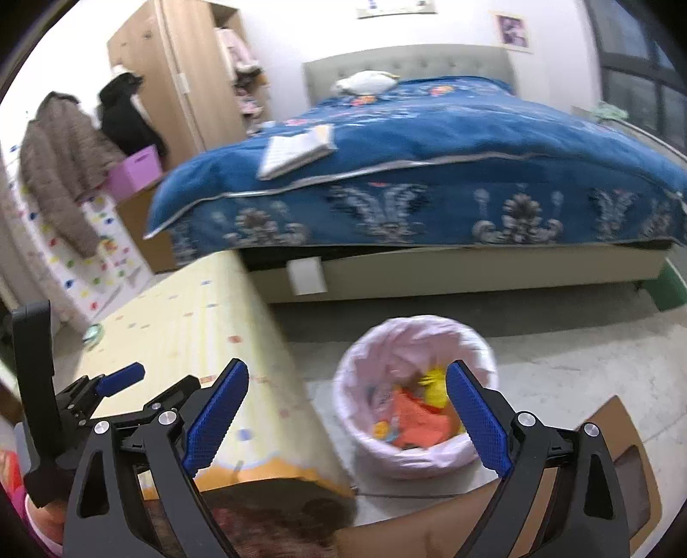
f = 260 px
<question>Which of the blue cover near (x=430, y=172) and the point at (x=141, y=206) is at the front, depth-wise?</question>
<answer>The blue cover near (x=430, y=172).</answer>
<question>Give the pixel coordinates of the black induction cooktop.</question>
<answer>No black induction cooktop in view.</answer>
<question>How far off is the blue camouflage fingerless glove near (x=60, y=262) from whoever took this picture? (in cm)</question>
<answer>Blue camouflage fingerless glove not found.</answer>
